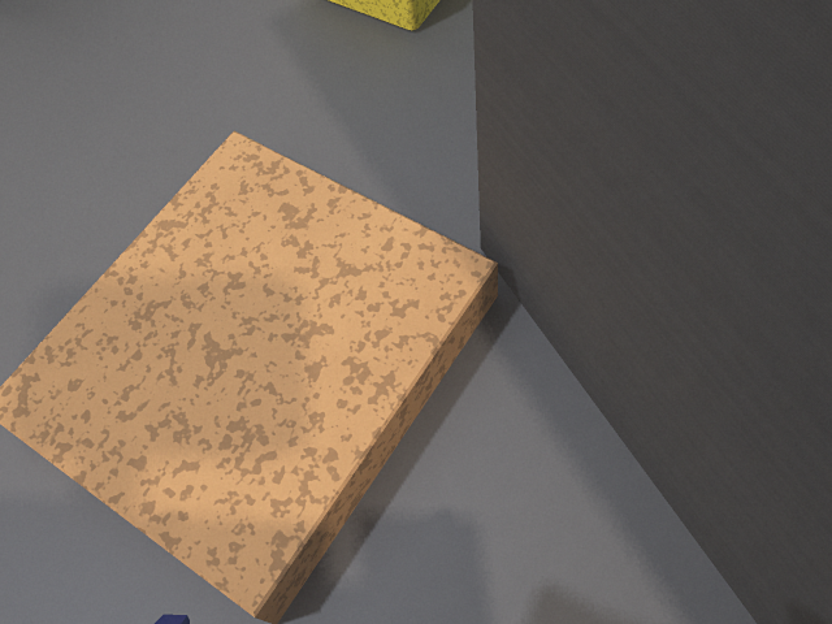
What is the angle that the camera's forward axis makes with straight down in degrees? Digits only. 28
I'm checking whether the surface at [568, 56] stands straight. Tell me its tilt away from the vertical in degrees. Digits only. 0
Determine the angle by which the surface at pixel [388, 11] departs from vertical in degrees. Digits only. 0
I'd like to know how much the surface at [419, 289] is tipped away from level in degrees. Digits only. 0
